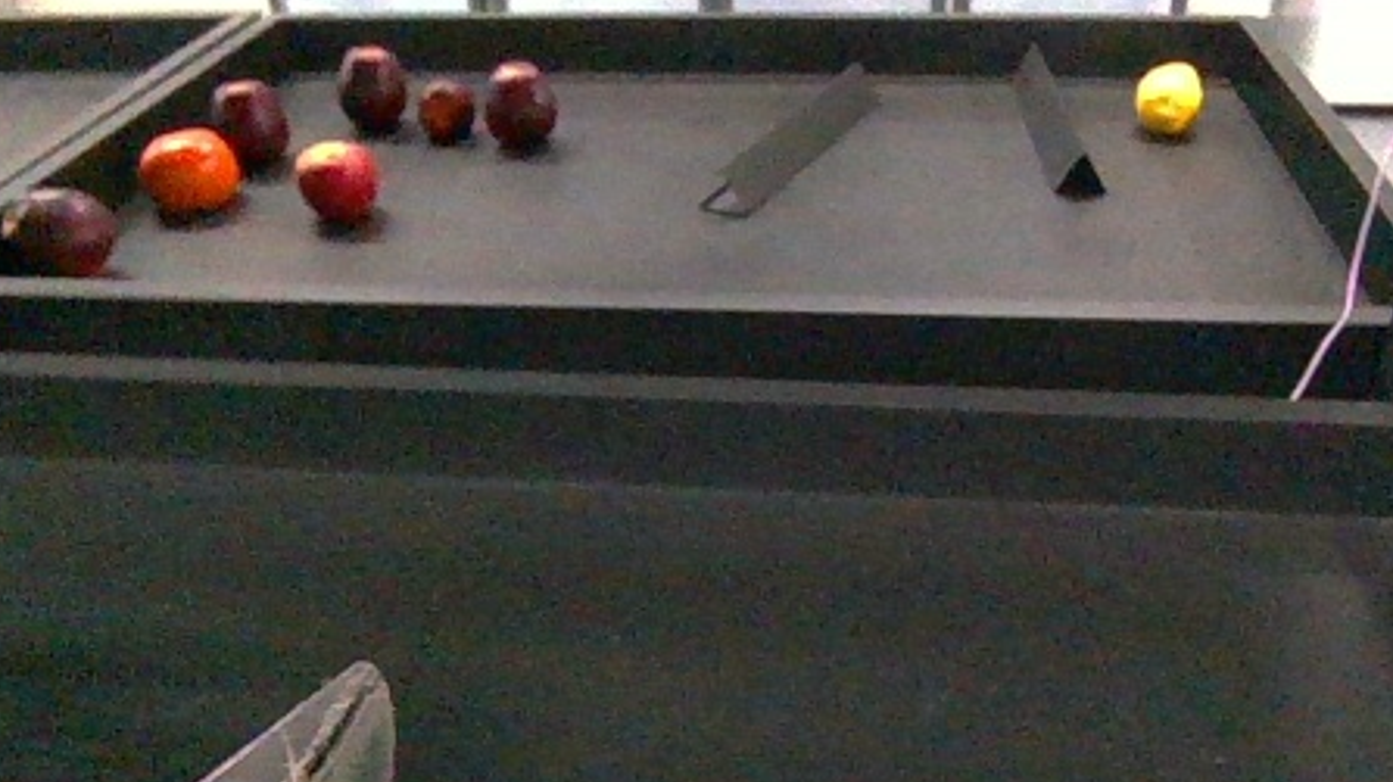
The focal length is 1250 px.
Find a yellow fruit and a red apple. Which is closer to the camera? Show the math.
Yellow fruit: at (1167, 91), depth ≈ 134.0 cm
Red apple: at (338, 169), depth ≈ 114.9 cm
Comparison: 114.9 < 134.0
Closer: red apple
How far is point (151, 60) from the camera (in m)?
1.547
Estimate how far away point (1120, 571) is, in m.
0.743
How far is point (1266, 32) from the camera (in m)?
1.474
